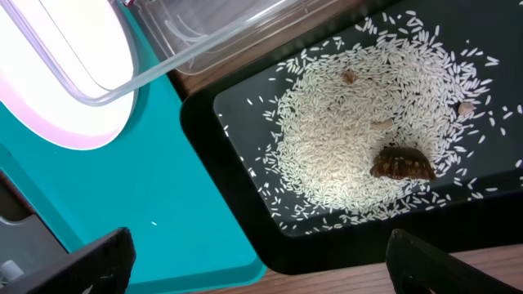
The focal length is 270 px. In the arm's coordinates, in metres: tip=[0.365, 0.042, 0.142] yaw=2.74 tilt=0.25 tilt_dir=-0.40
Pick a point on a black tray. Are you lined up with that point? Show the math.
Black tray: pixel (467, 225)
Spot straight below the gripper: (302, 118)
Error right in the picture ≈ 0.137 m
Error up in the picture ≈ -0.072 m
Picture right, in the arm's axes = (cos(yaw), sin(yaw)) = (cos(2.74), sin(2.74)) = (-0.920, 0.391)
Picture up, in the arm's axes = (-sin(yaw), cos(yaw)) = (-0.391, -0.920)
Move = error right × picture right + error up × picture up = 0.137 × (-0.920, 0.391) + (-0.072) × (-0.391, -0.920) = (-0.098, 0.120) m
Target = tip + move = (0.365, 0.042) + (-0.098, 0.120) = (0.267, 0.162) m
Length of the move = √((-0.098)² + 0.120²) = 0.155 m
Lined up (within 0.02 m)? 0.155 ≥ 0.02, so no
